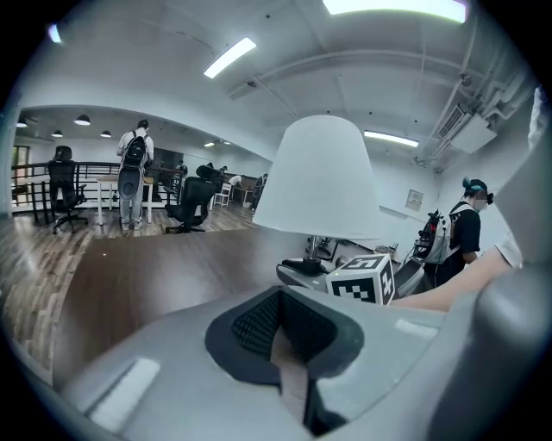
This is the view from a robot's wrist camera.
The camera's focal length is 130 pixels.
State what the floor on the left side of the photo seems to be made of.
The floor seems to be made of wood or wood-look planks.
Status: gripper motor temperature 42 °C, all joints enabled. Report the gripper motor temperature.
The gripper motor temperature is 42 °C.
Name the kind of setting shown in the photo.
An open indoor workspace
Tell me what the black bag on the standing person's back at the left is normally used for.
It is normally used for carrying belongings on the back.
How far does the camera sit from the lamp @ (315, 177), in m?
It's about 0.16 meters away.
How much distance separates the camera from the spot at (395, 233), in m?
Approximately 3.01 meters.
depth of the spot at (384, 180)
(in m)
Somewhere near 3.05 meters.
